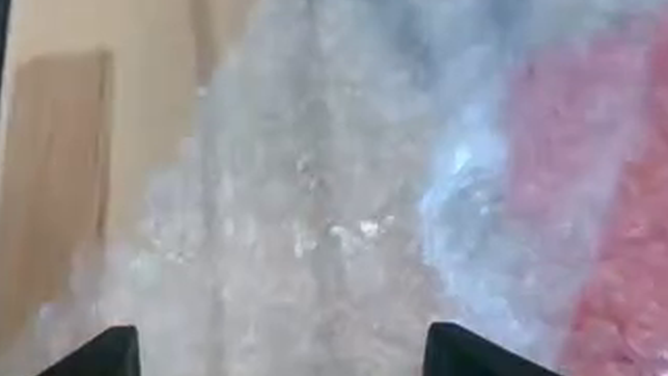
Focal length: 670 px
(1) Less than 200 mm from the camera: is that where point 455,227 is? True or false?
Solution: False.
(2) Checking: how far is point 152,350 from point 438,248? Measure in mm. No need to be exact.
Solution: Roughly 105 mm in a straight line.
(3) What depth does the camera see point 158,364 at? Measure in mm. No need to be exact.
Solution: The camera is 219 mm from point 158,364.
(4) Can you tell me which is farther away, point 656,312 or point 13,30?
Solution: Looks like point 13,30.
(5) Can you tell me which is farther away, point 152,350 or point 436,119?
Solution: Point 436,119 is more distant.
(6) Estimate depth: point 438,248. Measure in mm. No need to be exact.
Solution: 236 mm from the camera.
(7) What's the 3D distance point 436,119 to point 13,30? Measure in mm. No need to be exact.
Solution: ~193 mm
